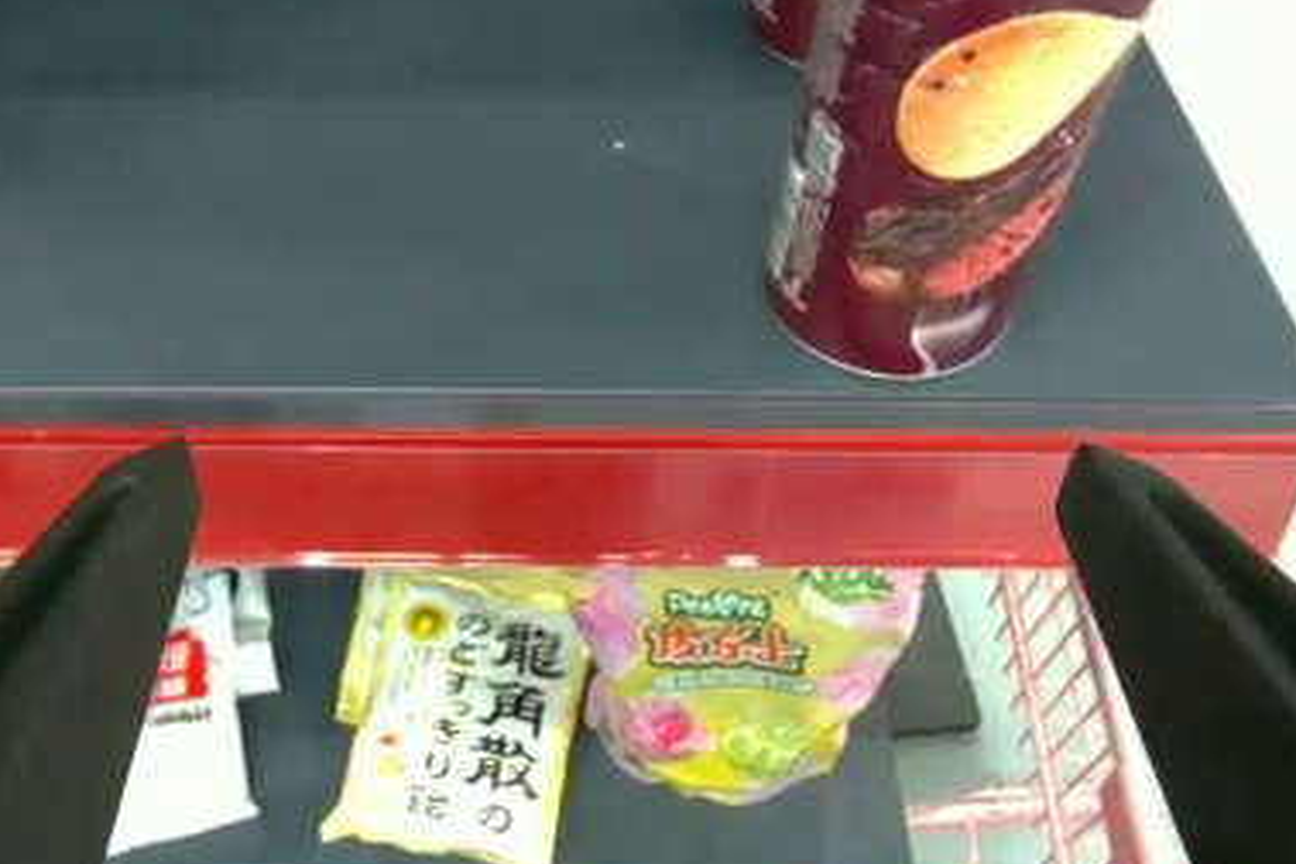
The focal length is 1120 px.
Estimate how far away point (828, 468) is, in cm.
28.3
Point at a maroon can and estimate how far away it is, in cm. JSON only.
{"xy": [954, 145], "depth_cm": 23.1}
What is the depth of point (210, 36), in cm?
38.7
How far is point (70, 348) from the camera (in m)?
0.293
